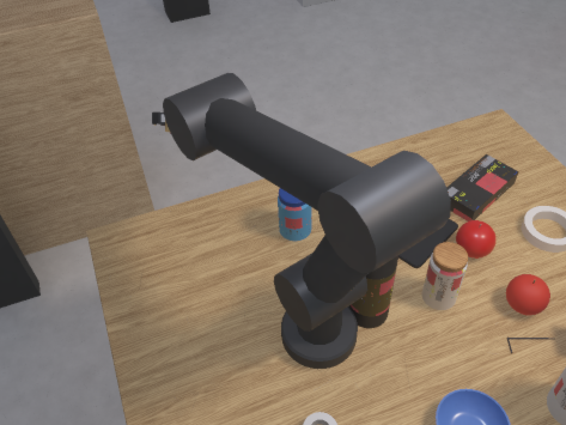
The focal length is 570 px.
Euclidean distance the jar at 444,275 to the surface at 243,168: 144.9 centimeters
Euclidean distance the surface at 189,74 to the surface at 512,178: 192.2 centimeters
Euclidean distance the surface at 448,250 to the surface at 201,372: 47.7 centimeters
